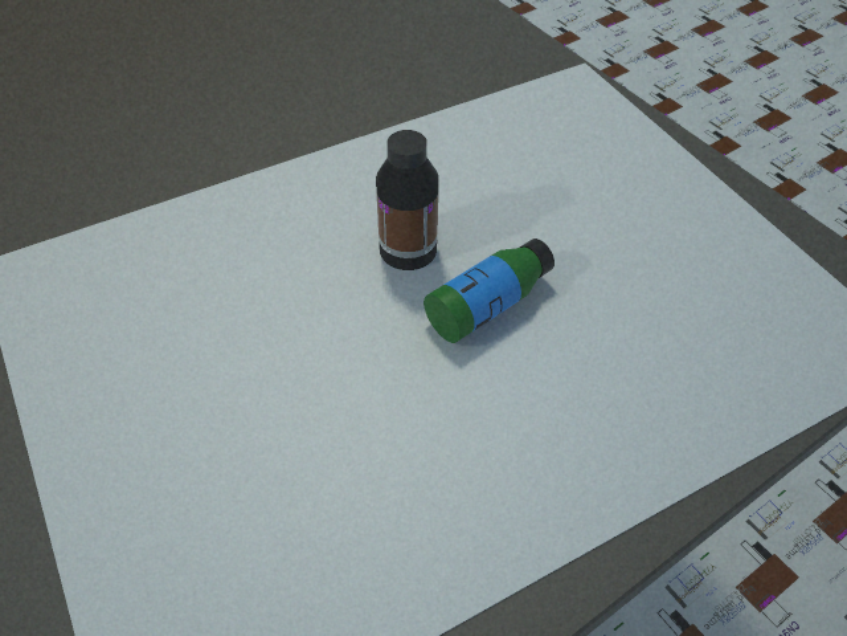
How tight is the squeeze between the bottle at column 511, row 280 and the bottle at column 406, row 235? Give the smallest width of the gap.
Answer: Approximately 4 centimeters.
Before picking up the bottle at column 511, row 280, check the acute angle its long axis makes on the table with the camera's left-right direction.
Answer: Approximately 39 deg.
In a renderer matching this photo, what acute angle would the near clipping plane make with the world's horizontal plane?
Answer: Approximately 39 deg.
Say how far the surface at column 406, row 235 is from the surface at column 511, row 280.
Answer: Approximately 9 centimeters.
